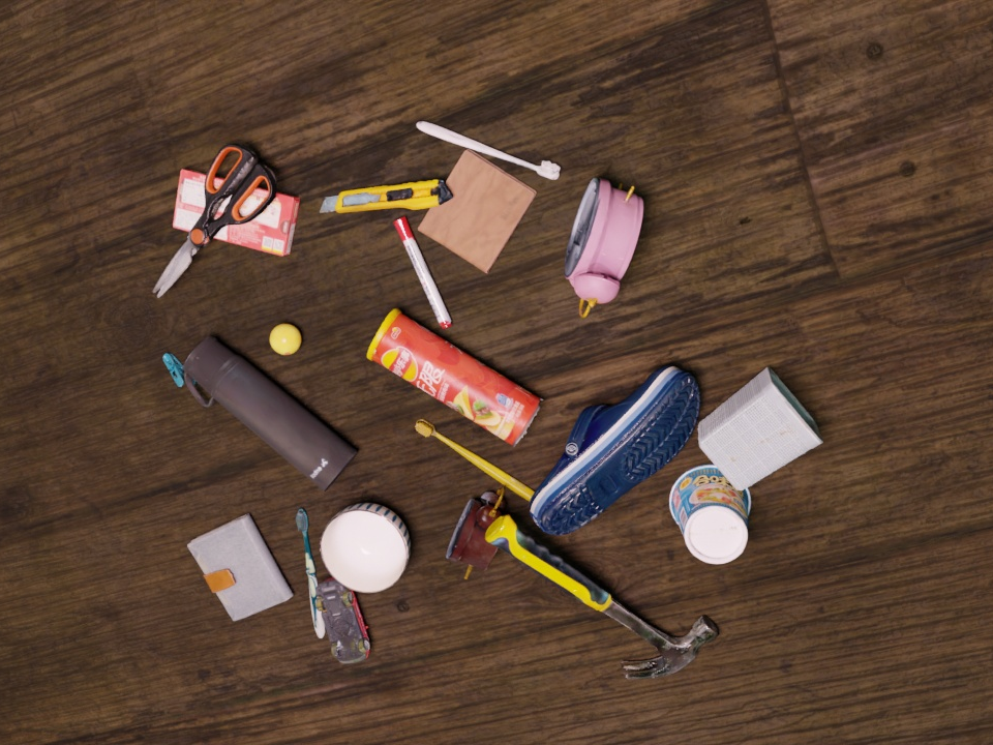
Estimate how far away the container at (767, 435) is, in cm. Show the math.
Edges: (715, 466), (797, 399)
Physical span across the line of sight ≈ 12.2 cm
Span in the image = sqrt((797 - 715)^2 + (466 - 399)^2) = 106 px
Focal length ≈ 950 px
Distance from the camera = focal length * physical span / span in the image = 950 * 12.2 / 106 = 109.3 cm
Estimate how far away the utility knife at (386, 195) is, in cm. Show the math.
Edges: (321, 207), (452, 191)
Physical span across the line of sight ≈ 15.9 cm
Span in the image = sqrt((452 - 321)^2 + (207 - 191)^2) = 132 px
Distance from the camera = focal length * physical span / span in the image = 950 * 15.9 / 132 = 114.4 cm
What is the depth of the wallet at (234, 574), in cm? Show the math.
Edges: (216, 527), (262, 611)
Physical span across the line of sight ≈ 13.1 cm
Span in the image = sqrt((262 - 216)^2 + (611 - 527)^2) = 96 px
Distance from the camera = focal length * physical span / span in the image = 950 * 13.1 / 96 = 129.6 cm
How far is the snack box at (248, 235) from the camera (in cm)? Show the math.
Edges: (175, 198), (294, 228)
Physical span across the line of sight ≈ 15.4 cm
Span in the image = sqrt((294 - 175)^2 + (228 - 198)^2) = 123 px
Distance from the camera = focal length * physical span / span in the image = 950 * 15.4 / 123 = 118.9 cm
